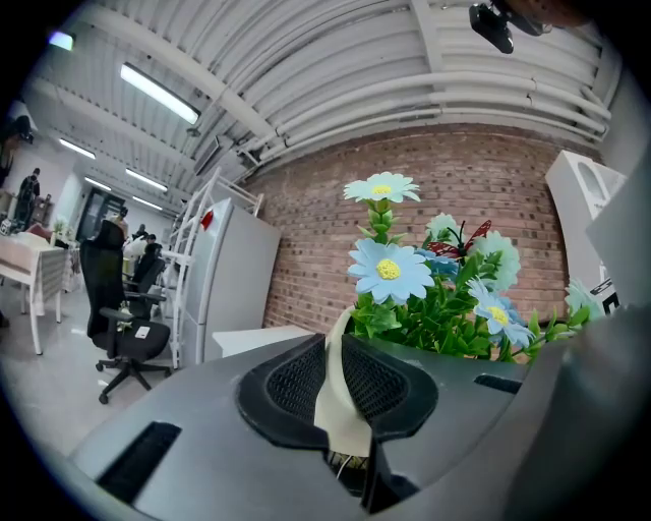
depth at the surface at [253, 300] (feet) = 3.7
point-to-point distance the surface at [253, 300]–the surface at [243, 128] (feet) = 7.4
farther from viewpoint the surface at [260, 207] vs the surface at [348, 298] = surface at [260, 207]
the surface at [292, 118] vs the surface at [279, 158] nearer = surface at [292, 118]
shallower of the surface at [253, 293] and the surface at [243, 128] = surface at [253, 293]
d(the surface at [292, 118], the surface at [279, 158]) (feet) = 2.0
